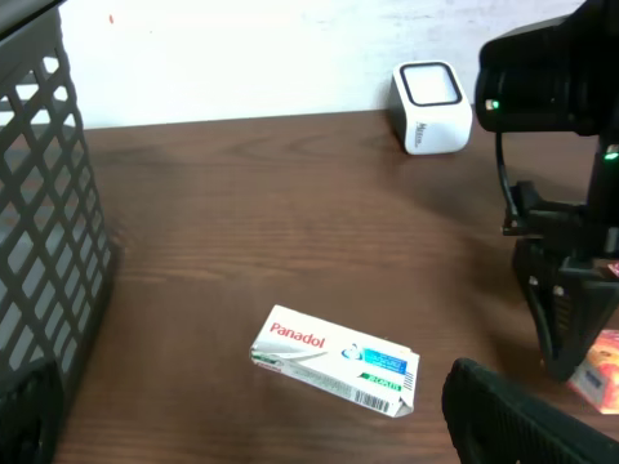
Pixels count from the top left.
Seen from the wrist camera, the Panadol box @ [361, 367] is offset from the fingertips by 8.6 centimetres to the right.
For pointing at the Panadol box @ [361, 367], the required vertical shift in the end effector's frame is down.
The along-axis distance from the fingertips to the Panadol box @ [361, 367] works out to 17.7 centimetres.
